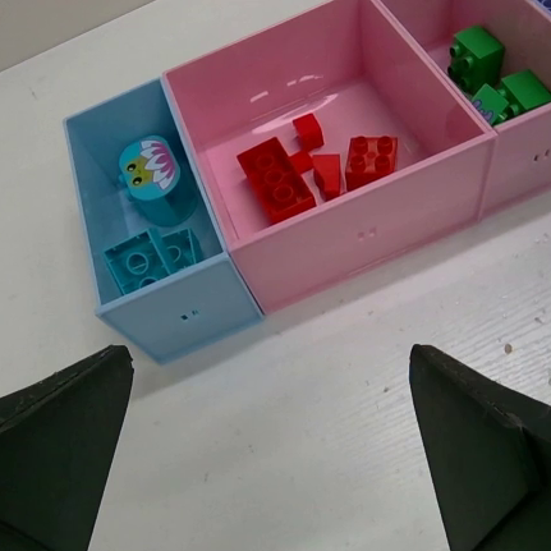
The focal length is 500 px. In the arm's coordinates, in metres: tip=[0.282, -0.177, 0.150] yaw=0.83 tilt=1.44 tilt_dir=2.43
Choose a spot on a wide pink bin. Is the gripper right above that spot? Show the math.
Wide pink bin: at (340, 63)
Spot straight below the gripper: (331, 465)
Gap right in the picture ≈ 0.028 m
Gap up in the picture ≈ 0.284 m
Picture right, in the arm's axes = (cos(yaw), sin(yaw)) = (cos(0.83), sin(0.83)) = (0.675, 0.738)
Picture up, in the arm's axes = (-sin(yaw), cos(yaw)) = (-0.738, 0.675)
Move = gap right · picture right + gap up · picture up = 0.028 · (0.675, 0.738) + 0.284 · (-0.738, 0.675) = (-0.191, 0.212) m
New position = tip + move = (0.282, -0.177) + (-0.191, 0.212) = (0.091, 0.035) m
Length of the move = √((-0.191)² + 0.212²) = 0.285 m
Lined up (within 0.02 m)? 0.285 ≥ 0.02, so no
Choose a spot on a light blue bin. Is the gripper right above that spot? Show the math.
Light blue bin: at (201, 303)
Spot straight below the gripper: (331, 465)
Gap right in the picture ≈ -0.062 m
Gap up in the picture ≈ 0.079 m
Picture right, in the arm's axes = (cos(yaw), sin(yaw)) = (cos(0.83), sin(0.83)) = (0.675, 0.738)
Picture up, in the arm's axes = (-sin(yaw), cos(yaw)) = (-0.738, 0.675)
Move = gap right · picture right + gap up · picture up = -0.062 · (0.675, 0.738) + 0.079 · (-0.738, 0.675) = (-0.100, 0.008) m
New position = tip + move = (0.282, -0.177) + (-0.100, 0.008) = (0.182, -0.169) m
Length of the move = √((-0.100)² + 0.008²) = 0.100 m
Lined up (within 0.02 m)? 0.100 ≥ 0.02, so no
